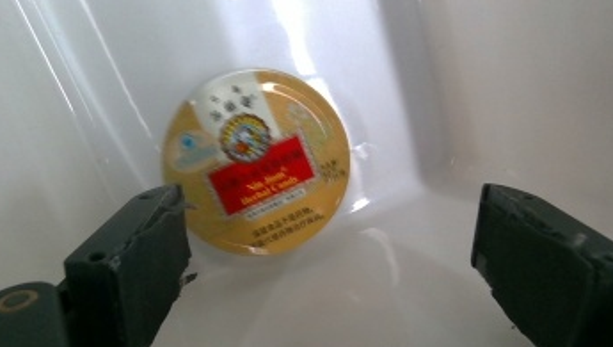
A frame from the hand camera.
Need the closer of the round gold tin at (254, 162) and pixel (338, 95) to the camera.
round gold tin at (254, 162)
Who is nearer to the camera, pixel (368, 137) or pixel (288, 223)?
pixel (288, 223)
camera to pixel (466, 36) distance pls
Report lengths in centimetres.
17.3
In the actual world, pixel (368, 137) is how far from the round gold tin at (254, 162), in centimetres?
6.0
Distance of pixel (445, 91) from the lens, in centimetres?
17.8
